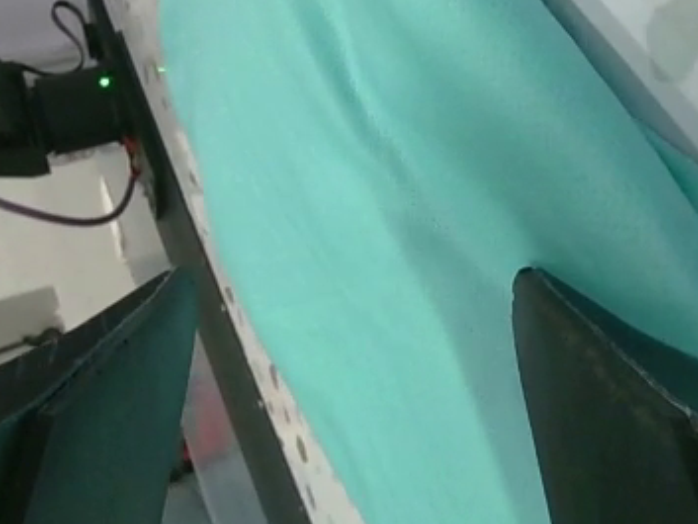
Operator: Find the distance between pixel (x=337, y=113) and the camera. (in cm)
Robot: 19.2 cm.
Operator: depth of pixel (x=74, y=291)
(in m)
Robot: 2.650 m.
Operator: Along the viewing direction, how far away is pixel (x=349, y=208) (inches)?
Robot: 7.9 in.
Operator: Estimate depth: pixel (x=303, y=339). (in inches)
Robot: 9.8 in.
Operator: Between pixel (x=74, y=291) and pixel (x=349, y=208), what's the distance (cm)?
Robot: 262.0 cm.
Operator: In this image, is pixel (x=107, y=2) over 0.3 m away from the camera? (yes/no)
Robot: Yes.
